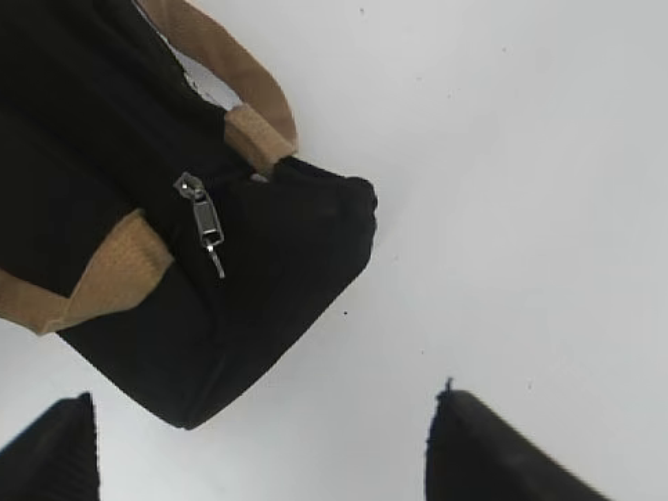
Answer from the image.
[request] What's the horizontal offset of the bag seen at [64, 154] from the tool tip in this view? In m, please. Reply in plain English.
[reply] About 0.077 m to the left.
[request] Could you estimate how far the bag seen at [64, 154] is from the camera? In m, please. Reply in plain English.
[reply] Roughly 0.270 m from the viewpoint.
